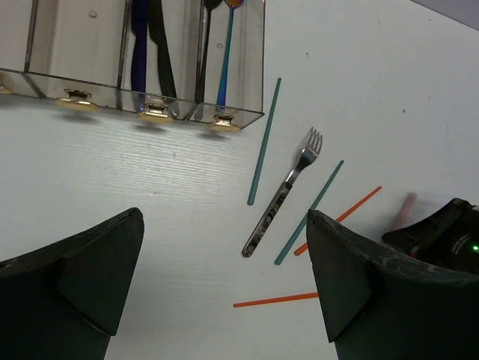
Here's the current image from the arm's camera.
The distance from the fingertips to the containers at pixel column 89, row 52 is 0.302 m.
